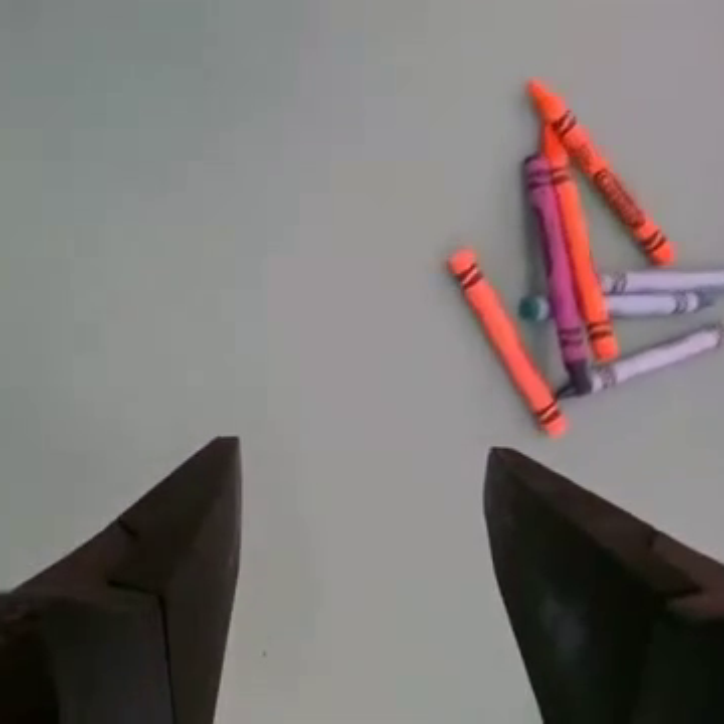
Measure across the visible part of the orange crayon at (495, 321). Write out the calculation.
Physical span ≈ 7.8 cm
Edge pixels: (456, 250), (558, 435)
Apparent span = sqrt((558 - 456)^2 + (435 - 250)^2) = 211 px
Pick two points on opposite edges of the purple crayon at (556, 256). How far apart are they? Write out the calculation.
Physical span ≈ 8.2 cm
Edge pixels: (544, 156), (572, 386)
Apparent span = sqrt((572 - 544)^2 + (386 - 156)^2) = 232 px
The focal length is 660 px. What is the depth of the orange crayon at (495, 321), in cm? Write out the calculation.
Depth = focal length * physical span / apparent span = 660 * 7.8 / 211 = 24.4 cm
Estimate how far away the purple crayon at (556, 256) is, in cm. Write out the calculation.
Depth = focal length * physical span / apparent span = 660 * 8.2 / 232 = 23.3 cm
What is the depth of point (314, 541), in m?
0.216
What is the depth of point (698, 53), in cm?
24.2
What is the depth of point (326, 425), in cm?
21.4
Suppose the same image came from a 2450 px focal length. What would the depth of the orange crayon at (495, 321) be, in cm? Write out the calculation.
Depth = focal length * physical span / apparent span = 2450 * 7.8 / 211 = 90.6 cm
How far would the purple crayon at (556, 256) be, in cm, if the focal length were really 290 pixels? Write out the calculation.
Depth = focal length * physical span / apparent span = 290 * 8.2 / 232 = 10.2 cm
